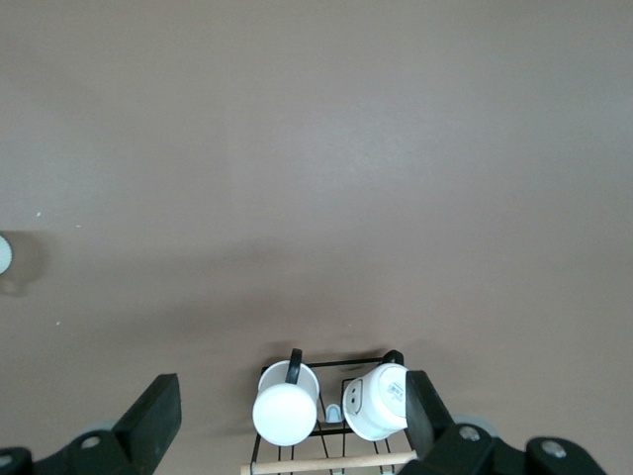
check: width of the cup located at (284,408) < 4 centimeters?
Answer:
no
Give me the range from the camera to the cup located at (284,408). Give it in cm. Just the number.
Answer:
51.0
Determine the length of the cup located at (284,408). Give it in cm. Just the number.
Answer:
12.7
